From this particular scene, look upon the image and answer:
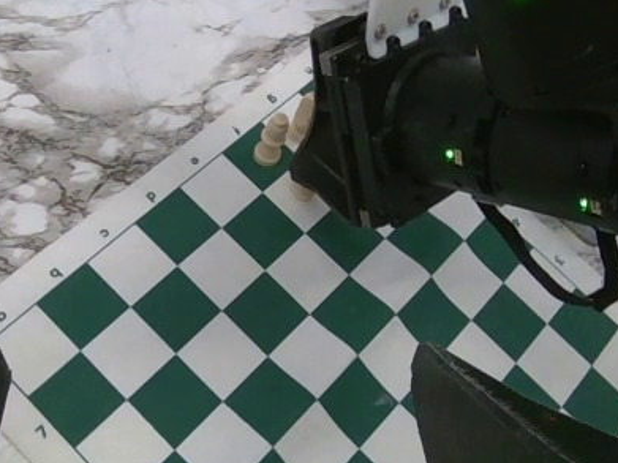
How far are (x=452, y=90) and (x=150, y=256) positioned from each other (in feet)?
0.646

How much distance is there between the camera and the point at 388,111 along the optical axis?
0.307 meters

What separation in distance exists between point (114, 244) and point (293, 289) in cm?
10.8

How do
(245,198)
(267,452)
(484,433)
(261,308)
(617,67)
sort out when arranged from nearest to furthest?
(484,433) → (617,67) → (267,452) → (261,308) → (245,198)

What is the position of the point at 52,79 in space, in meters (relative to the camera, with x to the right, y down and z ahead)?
(-0.163, -0.096, 0.426)

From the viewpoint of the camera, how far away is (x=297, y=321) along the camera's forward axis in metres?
0.400

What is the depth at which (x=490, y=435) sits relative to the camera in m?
0.106

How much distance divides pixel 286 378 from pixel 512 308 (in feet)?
0.512

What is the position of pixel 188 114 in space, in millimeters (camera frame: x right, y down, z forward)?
(-79, -75, 442)

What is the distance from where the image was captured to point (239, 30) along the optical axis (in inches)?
18.96

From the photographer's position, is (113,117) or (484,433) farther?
(113,117)

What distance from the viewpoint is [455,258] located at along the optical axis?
0.448 meters

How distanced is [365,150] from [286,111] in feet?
0.531

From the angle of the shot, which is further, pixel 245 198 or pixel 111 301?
pixel 245 198

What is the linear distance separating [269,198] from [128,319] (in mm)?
117

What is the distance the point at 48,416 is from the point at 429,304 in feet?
0.762

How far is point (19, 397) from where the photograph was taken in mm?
340

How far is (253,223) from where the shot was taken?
0.420m

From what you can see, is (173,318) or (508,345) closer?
(173,318)

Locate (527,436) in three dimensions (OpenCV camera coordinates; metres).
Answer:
(0.029, 0.028, 0.094)

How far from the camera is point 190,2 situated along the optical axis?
0.481 metres

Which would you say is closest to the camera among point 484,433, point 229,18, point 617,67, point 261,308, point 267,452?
point 484,433

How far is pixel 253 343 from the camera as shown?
0.387 meters
